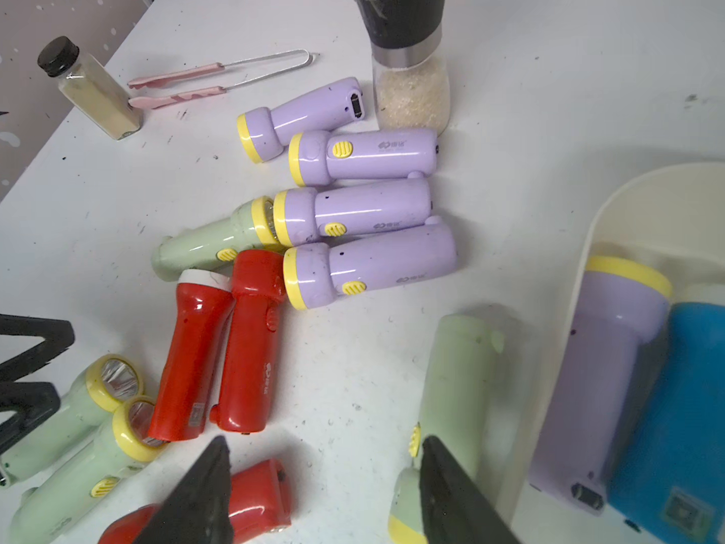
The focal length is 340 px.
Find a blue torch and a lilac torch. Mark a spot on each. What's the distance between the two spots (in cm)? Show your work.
Blue torch: at (704, 422), depth ≈ 15.7 cm
Lilac torch: at (605, 369), depth ≈ 17.4 cm
Gap across the image ≈ 3.6 cm
Depth gap = 17.4 - 15.7 = 1.7 cm
Total distance = √(gap across the image² + depth gap²) = √(3.6² + 1.7²) = 4.0 cm
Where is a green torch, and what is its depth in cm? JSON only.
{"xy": [457, 379], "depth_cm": 19.5}
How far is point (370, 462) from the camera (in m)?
0.224
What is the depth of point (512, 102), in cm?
29.5
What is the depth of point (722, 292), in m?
0.165
